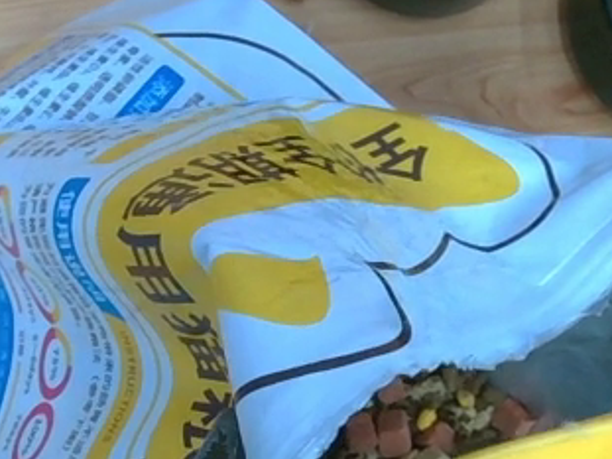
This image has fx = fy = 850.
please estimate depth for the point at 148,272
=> 0.147 m
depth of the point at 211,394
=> 0.139 m
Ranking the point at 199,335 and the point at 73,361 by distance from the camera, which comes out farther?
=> The point at 73,361
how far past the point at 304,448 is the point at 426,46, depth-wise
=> 0.343 m
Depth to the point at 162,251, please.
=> 0.143 m
